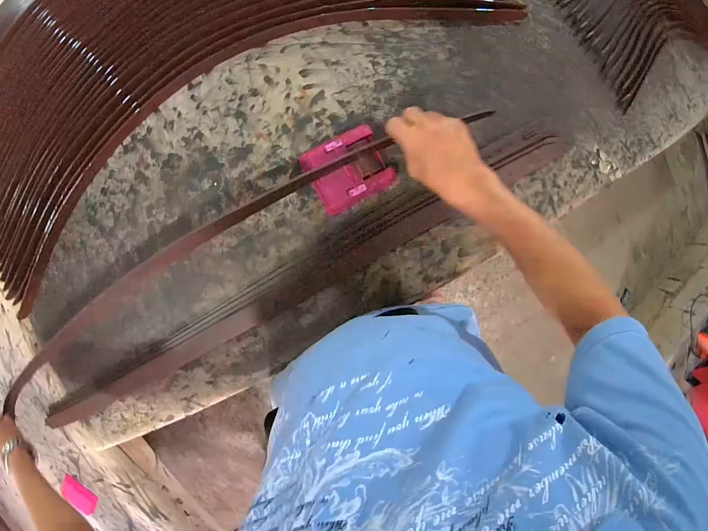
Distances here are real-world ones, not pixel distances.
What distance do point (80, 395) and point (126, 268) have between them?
305mm

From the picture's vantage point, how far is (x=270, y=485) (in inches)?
9.84

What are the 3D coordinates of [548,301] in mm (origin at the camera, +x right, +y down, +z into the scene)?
(210, 36, 338)

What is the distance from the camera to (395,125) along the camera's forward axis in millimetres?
409

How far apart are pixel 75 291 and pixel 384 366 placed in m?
0.553

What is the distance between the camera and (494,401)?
251 mm

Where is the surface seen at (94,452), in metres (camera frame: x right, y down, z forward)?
(-0.542, 0.398, 0.521)

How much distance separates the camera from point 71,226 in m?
0.478

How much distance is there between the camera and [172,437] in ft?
4.359

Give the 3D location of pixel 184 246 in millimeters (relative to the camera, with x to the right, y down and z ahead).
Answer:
(-263, -32, 508)

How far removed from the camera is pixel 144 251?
1.635 ft

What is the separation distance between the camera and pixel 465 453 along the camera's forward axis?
209mm

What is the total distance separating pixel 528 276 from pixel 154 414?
0.626 m

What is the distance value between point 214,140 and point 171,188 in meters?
0.102

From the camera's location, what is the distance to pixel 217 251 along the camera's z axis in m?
0.515

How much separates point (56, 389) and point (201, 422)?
88.8 cm

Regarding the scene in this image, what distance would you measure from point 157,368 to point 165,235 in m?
0.228

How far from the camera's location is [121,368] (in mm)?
510
